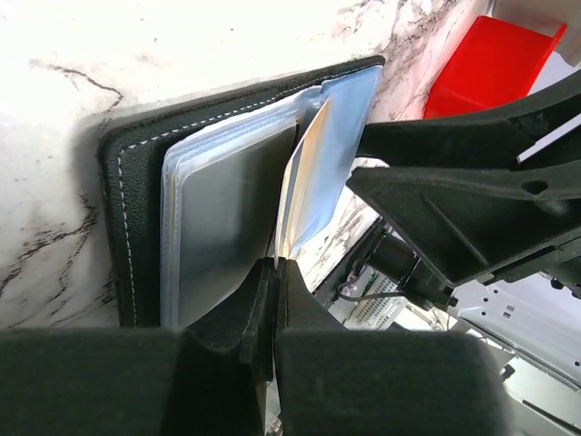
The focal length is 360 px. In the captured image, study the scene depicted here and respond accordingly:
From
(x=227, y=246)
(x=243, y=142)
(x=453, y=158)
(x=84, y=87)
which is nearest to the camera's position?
(x=84, y=87)

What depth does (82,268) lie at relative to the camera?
0.281 ft

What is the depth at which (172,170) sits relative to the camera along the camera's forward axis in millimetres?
85

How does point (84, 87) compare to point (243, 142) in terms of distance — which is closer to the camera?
point (84, 87)

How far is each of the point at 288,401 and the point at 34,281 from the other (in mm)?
72

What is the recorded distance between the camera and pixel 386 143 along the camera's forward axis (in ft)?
0.694

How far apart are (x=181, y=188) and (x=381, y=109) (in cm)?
18.4

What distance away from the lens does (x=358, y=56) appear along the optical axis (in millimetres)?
160

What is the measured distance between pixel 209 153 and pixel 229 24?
3.2cm

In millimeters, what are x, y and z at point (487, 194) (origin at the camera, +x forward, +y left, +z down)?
(156, -86, -12)

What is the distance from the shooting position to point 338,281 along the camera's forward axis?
0.498 metres

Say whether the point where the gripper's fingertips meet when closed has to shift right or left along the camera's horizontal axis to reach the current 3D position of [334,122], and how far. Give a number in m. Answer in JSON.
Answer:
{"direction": "right", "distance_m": 0.025}

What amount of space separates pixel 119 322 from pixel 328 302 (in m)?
0.429

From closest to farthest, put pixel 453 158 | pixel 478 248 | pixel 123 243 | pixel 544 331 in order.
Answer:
pixel 123 243 → pixel 478 248 → pixel 453 158 → pixel 544 331

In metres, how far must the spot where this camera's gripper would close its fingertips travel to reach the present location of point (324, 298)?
0.337

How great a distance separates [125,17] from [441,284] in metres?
0.514

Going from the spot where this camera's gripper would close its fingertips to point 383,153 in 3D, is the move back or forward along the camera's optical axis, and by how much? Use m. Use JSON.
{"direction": "forward", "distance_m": 0.067}

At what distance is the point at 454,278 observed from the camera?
0.611 feet

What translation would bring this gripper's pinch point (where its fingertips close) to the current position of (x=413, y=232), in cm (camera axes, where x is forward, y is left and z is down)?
(3.8, -7.0, -1.4)

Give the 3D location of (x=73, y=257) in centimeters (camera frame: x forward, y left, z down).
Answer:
(8.2, 5.1, 0.8)

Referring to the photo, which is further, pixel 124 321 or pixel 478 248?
pixel 478 248

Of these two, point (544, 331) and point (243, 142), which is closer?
point (243, 142)

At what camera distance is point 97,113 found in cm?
6.9

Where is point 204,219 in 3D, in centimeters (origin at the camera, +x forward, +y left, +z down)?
(10.9, 2.7, -0.1)

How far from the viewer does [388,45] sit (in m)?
0.185

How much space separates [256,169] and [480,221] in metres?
0.115

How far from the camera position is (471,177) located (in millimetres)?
160
